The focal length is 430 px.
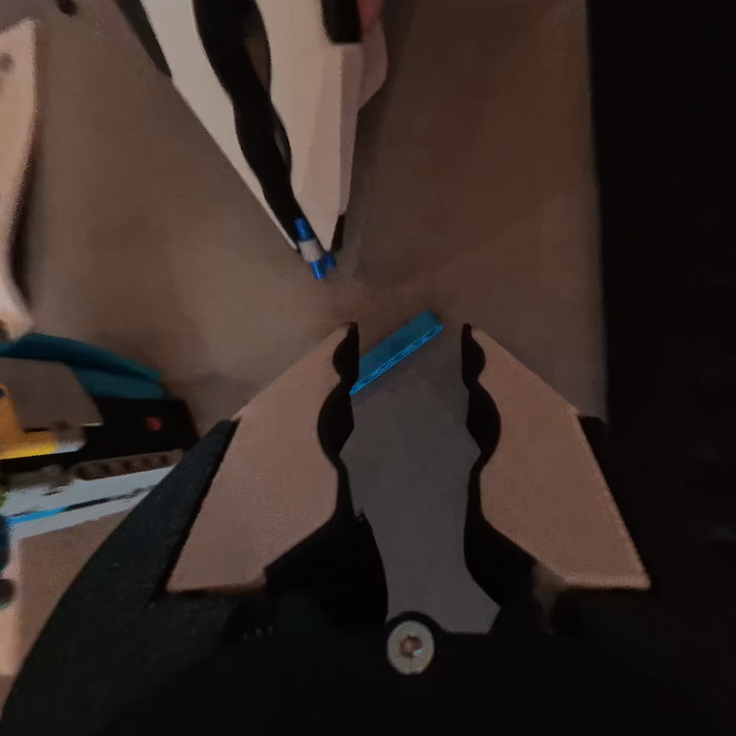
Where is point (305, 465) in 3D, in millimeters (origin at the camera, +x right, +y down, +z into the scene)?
(-11, 18, 83)

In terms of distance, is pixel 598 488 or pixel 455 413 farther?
pixel 455 413

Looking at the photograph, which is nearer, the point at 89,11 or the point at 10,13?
the point at 89,11

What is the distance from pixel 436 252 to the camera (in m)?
0.168

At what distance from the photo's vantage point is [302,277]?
0.193 metres

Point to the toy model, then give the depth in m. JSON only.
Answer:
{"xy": [16, 434], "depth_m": 0.139}

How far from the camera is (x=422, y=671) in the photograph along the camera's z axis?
1.99 inches

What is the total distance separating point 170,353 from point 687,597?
21.8 centimetres

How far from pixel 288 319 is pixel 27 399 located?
9.1cm

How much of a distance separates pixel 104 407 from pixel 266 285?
7.9 cm

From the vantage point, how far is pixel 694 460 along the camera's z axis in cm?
11.0

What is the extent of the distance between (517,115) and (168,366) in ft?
0.625

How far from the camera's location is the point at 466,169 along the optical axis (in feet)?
0.545

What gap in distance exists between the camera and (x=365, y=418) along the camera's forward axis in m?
0.175

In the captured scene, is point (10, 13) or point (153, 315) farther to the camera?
point (10, 13)

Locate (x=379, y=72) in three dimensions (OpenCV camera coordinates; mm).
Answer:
(5, -106, 155)

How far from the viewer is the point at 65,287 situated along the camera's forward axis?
0.254 m

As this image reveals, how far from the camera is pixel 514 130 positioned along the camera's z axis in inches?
6.26
